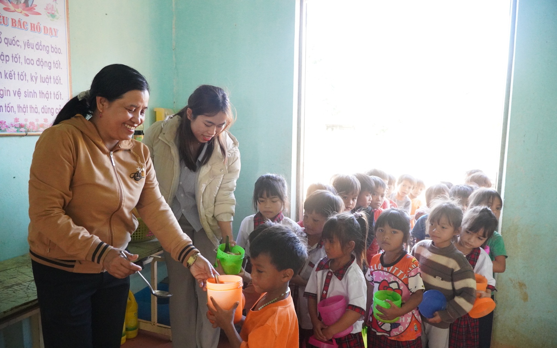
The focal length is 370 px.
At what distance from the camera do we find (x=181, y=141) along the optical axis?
6.94ft

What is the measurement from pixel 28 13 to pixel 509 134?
313 cm

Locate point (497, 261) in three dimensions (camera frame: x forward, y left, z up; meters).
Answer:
(2.41, -1.42, -0.57)

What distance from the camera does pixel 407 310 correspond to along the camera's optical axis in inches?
72.5

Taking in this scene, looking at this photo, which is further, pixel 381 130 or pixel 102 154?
pixel 381 130

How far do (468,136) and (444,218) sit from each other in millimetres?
1605

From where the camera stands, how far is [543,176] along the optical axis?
2.56 meters

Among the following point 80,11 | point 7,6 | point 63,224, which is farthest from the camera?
point 80,11

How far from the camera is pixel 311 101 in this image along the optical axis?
3367mm

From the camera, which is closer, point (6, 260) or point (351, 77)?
point (6, 260)

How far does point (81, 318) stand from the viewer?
1355 mm

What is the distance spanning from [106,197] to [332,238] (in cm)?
107

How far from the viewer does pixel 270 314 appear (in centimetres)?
143

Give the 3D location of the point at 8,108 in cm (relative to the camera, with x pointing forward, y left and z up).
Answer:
(201, 146, 35)

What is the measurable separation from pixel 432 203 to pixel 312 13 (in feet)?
6.16

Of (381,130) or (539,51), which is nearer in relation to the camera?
(539,51)

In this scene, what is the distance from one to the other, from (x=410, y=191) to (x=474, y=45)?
1300 mm

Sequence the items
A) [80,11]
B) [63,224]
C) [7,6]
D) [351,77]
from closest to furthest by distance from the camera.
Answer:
[63,224], [7,6], [80,11], [351,77]

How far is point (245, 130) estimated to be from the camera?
10.7 ft

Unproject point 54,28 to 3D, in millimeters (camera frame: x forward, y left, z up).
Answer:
(2225, 1344, 873)

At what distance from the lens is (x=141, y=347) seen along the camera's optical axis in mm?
2695

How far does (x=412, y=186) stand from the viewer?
3373 millimetres

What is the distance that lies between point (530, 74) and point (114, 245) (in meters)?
2.77
